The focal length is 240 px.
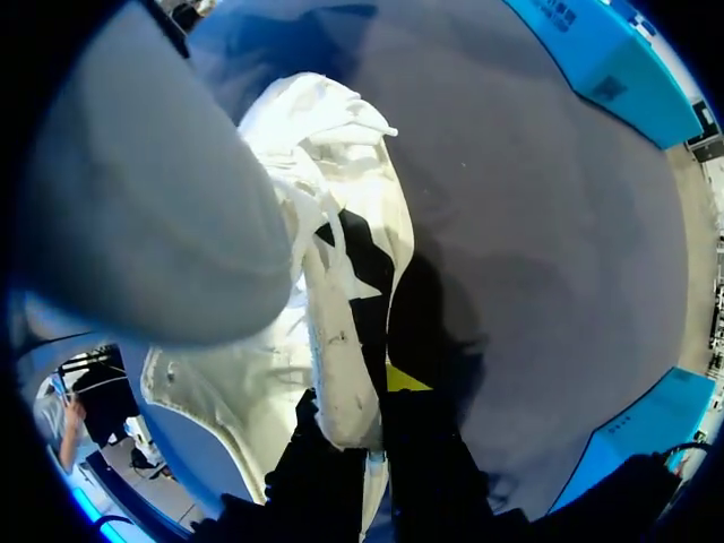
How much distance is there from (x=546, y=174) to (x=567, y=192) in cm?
2.6

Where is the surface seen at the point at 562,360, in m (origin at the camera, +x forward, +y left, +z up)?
(0.152, -0.161, -0.072)

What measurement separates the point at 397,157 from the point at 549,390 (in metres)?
0.232

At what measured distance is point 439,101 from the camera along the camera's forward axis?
0.152 meters

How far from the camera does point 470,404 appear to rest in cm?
15.8

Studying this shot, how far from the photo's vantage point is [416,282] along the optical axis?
0.518 feet

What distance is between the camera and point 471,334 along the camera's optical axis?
0.157m

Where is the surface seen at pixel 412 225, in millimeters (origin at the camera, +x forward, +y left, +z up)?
(155, -23, 35)

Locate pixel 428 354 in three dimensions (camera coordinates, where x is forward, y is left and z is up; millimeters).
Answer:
(159, -35, -54)

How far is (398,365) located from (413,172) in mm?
137

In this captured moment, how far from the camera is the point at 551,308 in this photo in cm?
15.2

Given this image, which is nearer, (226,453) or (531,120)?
(531,120)

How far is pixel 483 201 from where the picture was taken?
153 mm

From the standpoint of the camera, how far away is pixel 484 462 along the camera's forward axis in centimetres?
15.8

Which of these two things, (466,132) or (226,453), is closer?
(466,132)

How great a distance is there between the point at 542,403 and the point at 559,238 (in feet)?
0.476

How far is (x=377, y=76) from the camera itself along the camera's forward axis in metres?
0.154

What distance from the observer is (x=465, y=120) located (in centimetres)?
15.2

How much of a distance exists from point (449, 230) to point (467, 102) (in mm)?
120

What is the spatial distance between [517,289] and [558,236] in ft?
0.196

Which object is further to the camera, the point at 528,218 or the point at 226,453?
the point at 226,453
